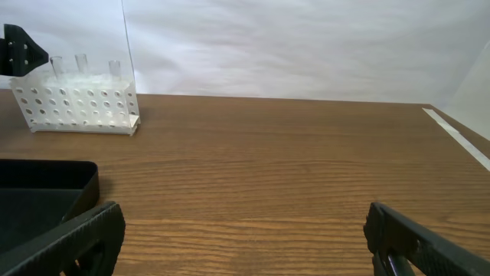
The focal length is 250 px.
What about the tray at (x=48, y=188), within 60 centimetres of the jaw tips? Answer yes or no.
yes
